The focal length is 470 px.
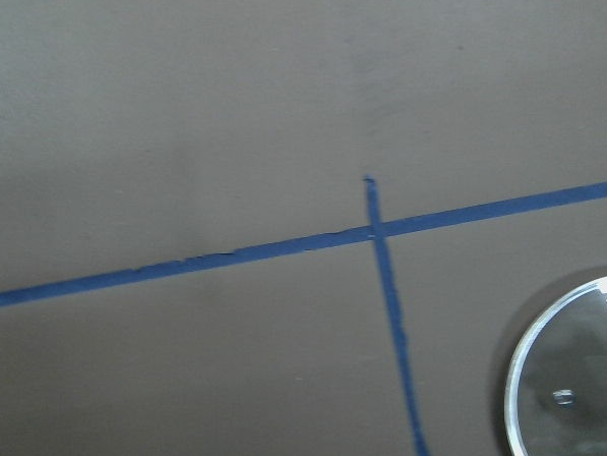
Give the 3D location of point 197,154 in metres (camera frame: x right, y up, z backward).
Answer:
(-0.072, 0.050, -0.324)

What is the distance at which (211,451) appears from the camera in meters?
0.315

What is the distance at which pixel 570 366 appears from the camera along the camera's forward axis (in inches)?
12.09

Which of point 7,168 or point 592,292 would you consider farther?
point 7,168

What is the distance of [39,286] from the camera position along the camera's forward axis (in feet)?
1.072

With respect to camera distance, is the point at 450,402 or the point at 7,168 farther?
the point at 7,168

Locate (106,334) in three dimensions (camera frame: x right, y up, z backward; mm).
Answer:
(-135, -73, -322)

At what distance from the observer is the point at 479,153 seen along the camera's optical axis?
0.314 metres

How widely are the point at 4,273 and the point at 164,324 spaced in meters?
0.119

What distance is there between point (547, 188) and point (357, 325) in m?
0.154

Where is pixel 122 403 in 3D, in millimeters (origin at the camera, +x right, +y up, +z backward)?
(-124, -120, -320)

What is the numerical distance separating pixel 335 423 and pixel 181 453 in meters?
0.106

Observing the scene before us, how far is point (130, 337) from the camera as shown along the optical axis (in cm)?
32.1

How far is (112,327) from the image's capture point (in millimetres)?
322

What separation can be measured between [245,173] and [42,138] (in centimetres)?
14.6

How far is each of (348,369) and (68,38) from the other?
0.986 feet

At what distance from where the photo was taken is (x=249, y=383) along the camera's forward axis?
0.316 m

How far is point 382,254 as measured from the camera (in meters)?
0.315

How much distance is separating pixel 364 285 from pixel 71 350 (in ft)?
0.675

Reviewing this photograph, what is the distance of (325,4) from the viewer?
1.059 ft
